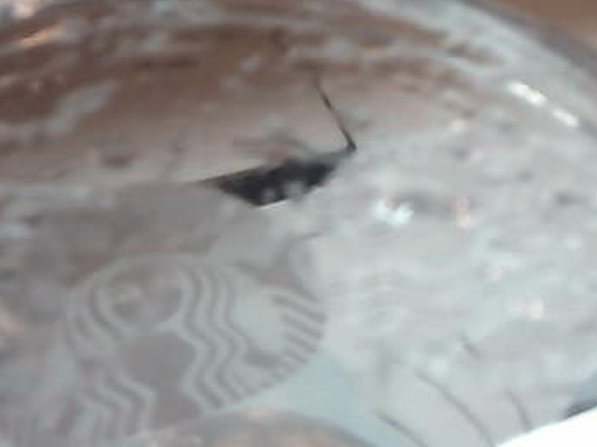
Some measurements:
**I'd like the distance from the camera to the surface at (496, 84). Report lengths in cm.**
24.8 centimeters

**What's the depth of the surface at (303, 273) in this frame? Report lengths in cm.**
19.9 centimeters

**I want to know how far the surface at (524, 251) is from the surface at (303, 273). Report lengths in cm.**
5.7 centimeters

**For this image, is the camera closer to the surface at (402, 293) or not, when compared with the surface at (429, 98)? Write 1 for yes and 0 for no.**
1

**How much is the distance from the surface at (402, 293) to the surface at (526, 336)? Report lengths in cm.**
3.1 centimeters

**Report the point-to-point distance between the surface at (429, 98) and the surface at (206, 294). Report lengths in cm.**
9.8 centimeters

